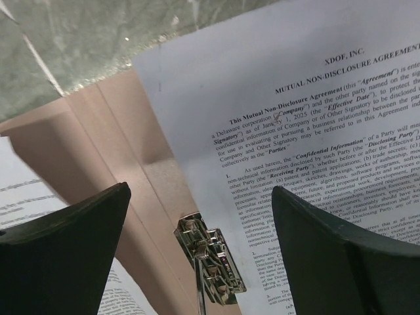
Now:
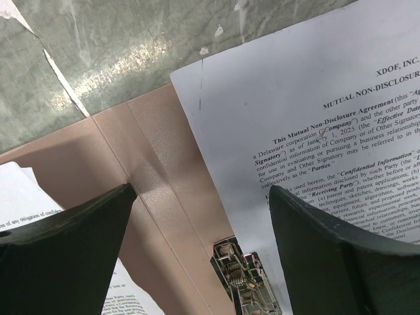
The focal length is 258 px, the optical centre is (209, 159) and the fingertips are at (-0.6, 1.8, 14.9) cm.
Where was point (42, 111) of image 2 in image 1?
[24, 90]
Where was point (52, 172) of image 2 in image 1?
[32, 147]
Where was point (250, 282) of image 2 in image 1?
[214, 257]
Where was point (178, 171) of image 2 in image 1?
[147, 152]
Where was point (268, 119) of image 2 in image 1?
[224, 102]
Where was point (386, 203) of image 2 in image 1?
[341, 187]
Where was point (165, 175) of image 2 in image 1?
[134, 155]
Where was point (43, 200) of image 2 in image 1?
[25, 171]
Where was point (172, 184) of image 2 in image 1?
[142, 164]
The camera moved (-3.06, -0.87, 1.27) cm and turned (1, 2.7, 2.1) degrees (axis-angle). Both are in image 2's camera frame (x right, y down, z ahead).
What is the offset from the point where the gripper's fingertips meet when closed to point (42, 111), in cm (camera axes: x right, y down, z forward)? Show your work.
Match in image 1: (24, 90)
Lens distortion: small
Without the rotation = (24, 90) rotated by (-1, -2.7, -2.1) degrees = (3, 100)
Disparity in x = 3 − 42 = -39 px
Pixels from centre = 3 − 209 = -206 px
Depth = (focal length × move right − pixels from centre × move ahead) / disparity = (258 × (-3.06) − (-206) × 1.27) / (-39) = (-789.48 − (-261.62)) / (-39) = -527.86 / (-39) = 13.5 cm
Right of the camera = (x − centre x) × depth / focal length = (42 − 209) × 13.5 / 258 = -8.7 cm
Down from the camera = (y − centre y) × depth / focal length = (111 − 159) × 13.5 / 258 = -2.5 cm
From the fingertips = (right, down, depth) − fingertips = (-8.7, -2.5, 13.5) − (-0.6, 1.8, 14.9) = (-8.1, -4.3, -1.4) cm
Would closing now pinch that exact spot? no
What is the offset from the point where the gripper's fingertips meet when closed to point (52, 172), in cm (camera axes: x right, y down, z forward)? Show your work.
Match in image 1: (32, 147)
Lens distortion: small
Without the rotation = (32, 147) rotated by (-1, -2.7, -2.1) degrees = (13, 158)
Disparity in x = 13 − 52 = -39 px
Pixels from centre = 13 − 209 = -196 px
Depth = (focal length × move right − pixels from centre × move ahead) / disparity = (258 × (-3.06) − (-196) × 1.27) / (-39) = (-789.48 − (-248.92)) / (-39) = -540.56 / (-39) = 13.9 cm
Right of the camera = (x − centre x) × depth / focal length = (52 − 209) × 13.9 / 258 = -8.5 cm
Down from the camera = (y − centre y) × depth / focal length = (172 − 159) × 13.9 / 258 = 0.7 cm
From the fingertips = (right, down, depth) − fingertips = (-8.5, 0.7, 13.9) − (-0.6, 1.8, 14.9) = (-7.9, -1.1, -1.0) cm
Would closing now pinch that exact spot? no
